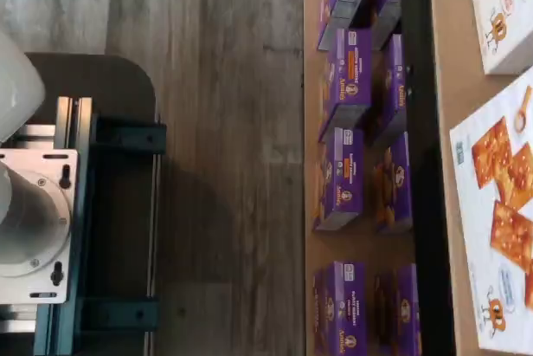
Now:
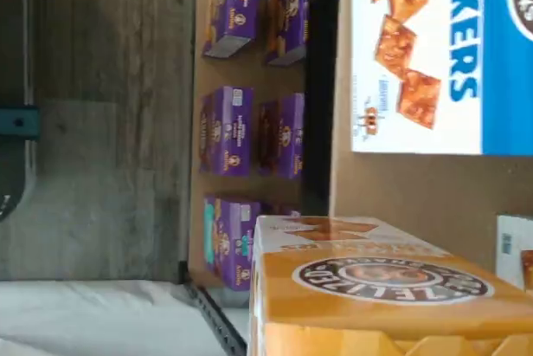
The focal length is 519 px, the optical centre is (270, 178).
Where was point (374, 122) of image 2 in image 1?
[500, 316]
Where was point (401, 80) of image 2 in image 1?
[524, 272]
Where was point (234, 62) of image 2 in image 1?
[343, 235]
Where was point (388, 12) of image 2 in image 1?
[499, 198]
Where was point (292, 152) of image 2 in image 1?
[413, 329]
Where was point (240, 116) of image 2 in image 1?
[353, 292]
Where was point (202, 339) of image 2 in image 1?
out of view
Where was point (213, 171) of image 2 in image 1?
[329, 354]
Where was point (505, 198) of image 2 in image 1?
out of view
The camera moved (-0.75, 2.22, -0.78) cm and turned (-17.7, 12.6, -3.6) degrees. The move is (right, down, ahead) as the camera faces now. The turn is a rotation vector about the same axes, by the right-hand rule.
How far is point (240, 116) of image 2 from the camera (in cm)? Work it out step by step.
In image 1: (353, 292)
Lens distortion: small
Corrected for the turn = (353, 292) rotated by (17.7, -12.6, 3.6) degrees = (235, 130)
Disparity in y = 130 − 116 = 14 px
Pixels from centre = 130 − 178 = -48 px
Depth = (focal length × move down − pixels from centre × move ahead) / disparity = (519 × 2.22 − (-48) × (-0.78)) / 14 = (1152.18 − 37.44) / 14 = 1114.74 / 14 = 79.6 cm
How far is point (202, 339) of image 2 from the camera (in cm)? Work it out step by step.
In image 1: out of view, so can't triangulate
Estimated depth ≈ 99.8 cm
